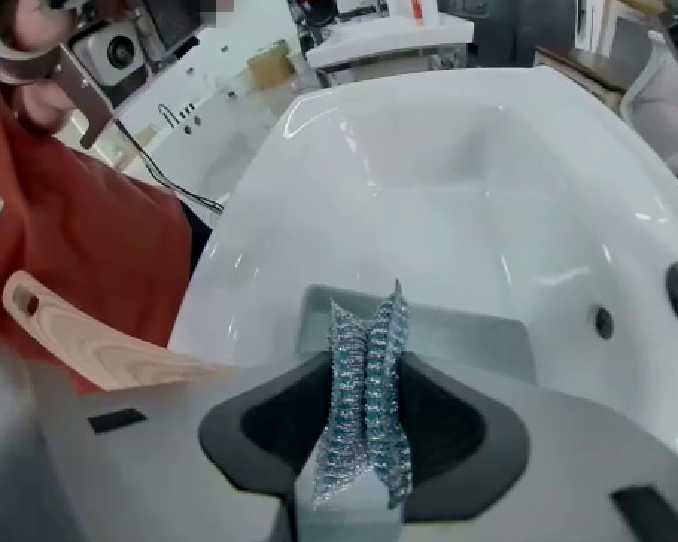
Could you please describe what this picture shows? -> A gripper with glittery, ridged finger pads is held over a glossy white bathtub, with a person in red clothing at the left and a cluttered showroom-like room behind.
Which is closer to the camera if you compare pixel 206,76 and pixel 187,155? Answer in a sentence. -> Pixel 187,155 is closer to the camera.
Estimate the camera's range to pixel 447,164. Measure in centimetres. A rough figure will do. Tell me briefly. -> About 23 cm from the camera.
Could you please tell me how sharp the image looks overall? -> Somewhat soft and slightly blurry
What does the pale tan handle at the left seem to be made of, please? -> Wood, or a wood-look material
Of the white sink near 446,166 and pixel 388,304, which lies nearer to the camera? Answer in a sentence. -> Pixel 388,304 sits closer.
